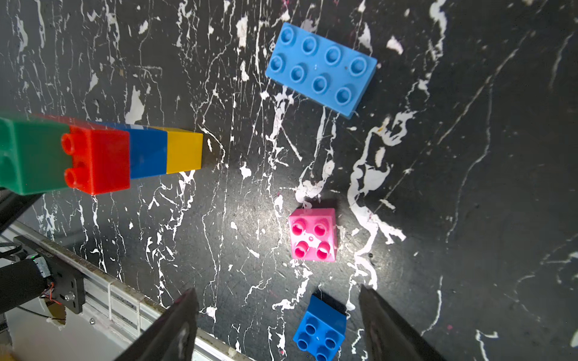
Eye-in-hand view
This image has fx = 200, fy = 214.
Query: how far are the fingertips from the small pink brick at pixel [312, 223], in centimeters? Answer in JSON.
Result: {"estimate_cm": 5.6}
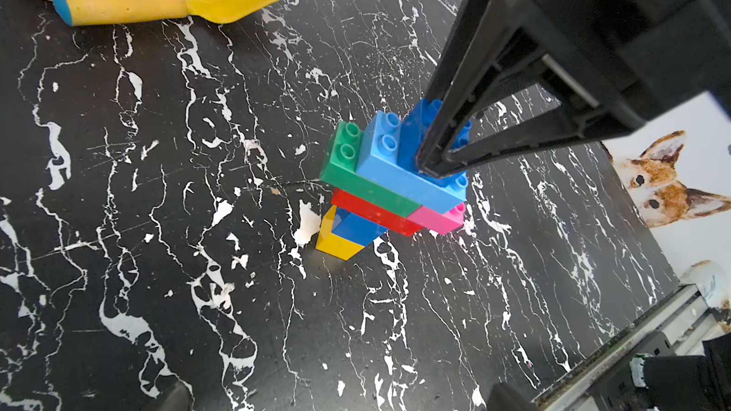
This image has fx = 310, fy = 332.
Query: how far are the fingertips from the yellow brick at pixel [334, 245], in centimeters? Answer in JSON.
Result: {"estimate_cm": 17.2}
